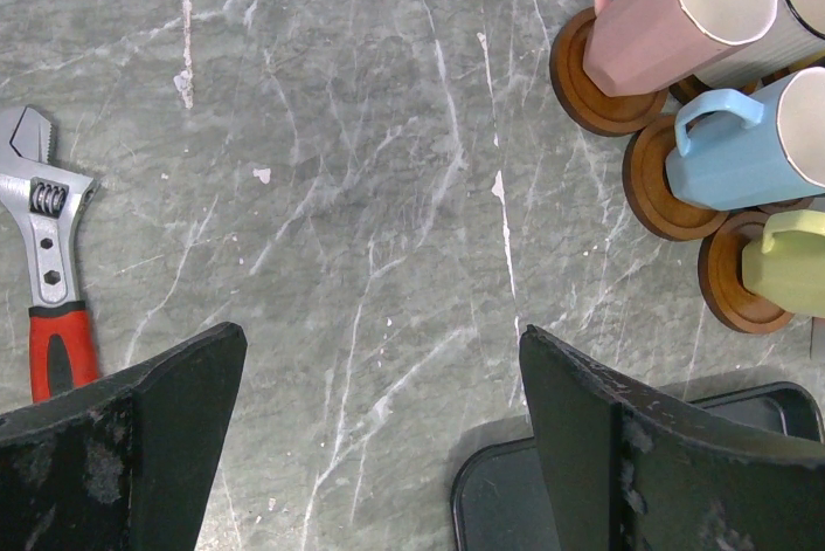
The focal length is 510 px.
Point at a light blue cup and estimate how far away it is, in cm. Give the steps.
Location: (784, 140)
Edge pixels: (756, 91), (781, 202)
Size in pixels = sqrt((781 - 756)^2 + (202 - 91)^2) = 114 px
True size ≈ 7.8 cm
Depth = focal length * true size / size in pixels = 510 * 7.8 / 114 = 34.9 cm
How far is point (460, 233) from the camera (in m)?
0.385
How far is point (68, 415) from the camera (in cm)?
7.7
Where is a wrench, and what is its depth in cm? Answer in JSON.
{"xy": [44, 193], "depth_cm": 30.3}
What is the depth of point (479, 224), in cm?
38.9
